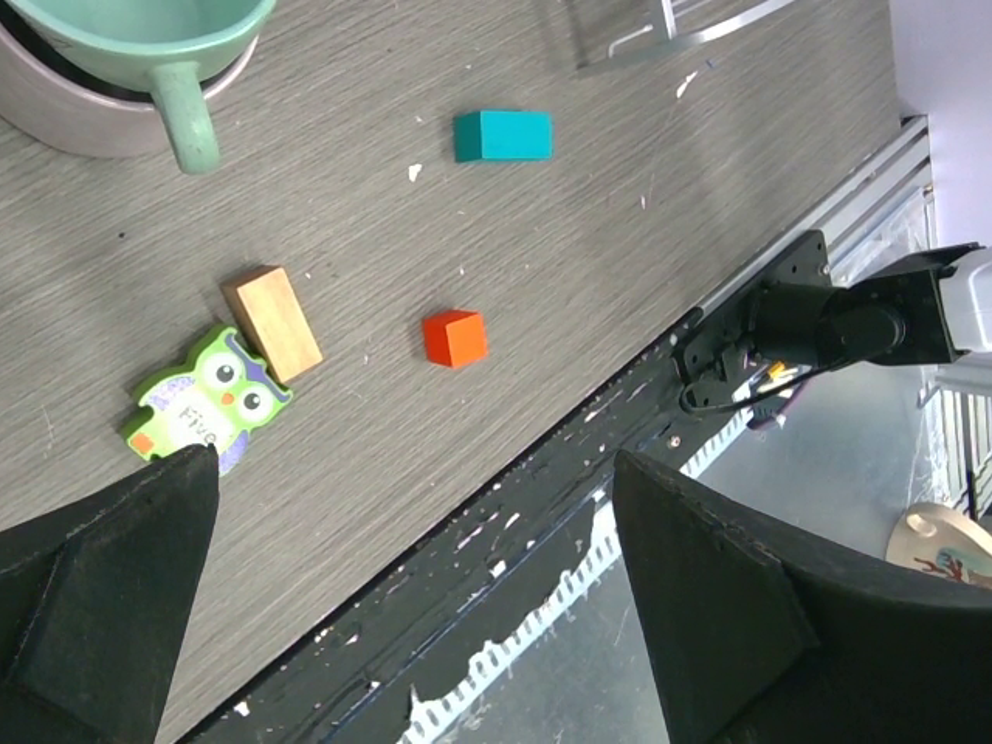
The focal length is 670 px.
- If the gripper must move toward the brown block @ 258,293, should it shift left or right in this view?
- Left.
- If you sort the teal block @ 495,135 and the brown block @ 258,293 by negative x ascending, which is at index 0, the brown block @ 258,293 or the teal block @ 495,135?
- The teal block.
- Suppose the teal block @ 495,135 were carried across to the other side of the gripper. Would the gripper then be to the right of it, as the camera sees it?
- Yes.
